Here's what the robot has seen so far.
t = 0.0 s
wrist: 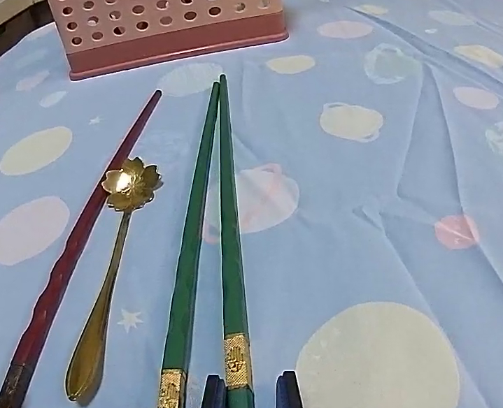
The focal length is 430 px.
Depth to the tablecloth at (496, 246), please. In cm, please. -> I'd say 15.1 centimeters.
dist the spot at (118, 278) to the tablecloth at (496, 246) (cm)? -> Somewhere around 14.9 centimeters.
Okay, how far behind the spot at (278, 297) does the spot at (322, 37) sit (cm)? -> 18.3 centimeters behind.
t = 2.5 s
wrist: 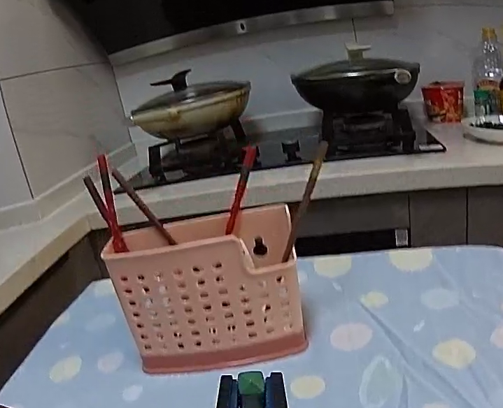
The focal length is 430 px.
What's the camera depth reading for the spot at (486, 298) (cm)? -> Approximately 45.4 centimeters.
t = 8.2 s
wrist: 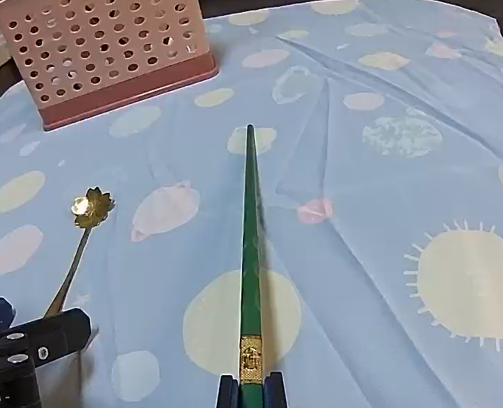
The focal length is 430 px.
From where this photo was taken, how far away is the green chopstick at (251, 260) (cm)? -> The depth is 17.2 centimeters.
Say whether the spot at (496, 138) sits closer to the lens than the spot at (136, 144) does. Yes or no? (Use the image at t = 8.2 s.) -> yes
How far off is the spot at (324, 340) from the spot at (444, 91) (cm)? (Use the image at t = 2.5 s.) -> I'd say 91.9 centimeters.
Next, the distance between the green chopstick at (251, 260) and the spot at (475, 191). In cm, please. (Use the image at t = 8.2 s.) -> Approximately 13.1 centimeters.
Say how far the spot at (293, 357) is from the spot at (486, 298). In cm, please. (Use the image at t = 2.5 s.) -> Around 24.6 centimeters, point to point.
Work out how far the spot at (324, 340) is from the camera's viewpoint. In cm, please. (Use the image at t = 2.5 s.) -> Around 44.4 centimeters.
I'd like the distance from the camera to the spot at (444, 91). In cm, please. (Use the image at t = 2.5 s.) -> That's 109.2 centimeters.
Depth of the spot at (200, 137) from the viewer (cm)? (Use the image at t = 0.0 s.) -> Its depth is about 23.1 centimeters.
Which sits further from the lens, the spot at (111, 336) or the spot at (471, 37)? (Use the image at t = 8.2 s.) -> The spot at (471, 37).
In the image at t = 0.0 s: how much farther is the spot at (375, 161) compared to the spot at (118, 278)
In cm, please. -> The gap is 3.5 centimeters.
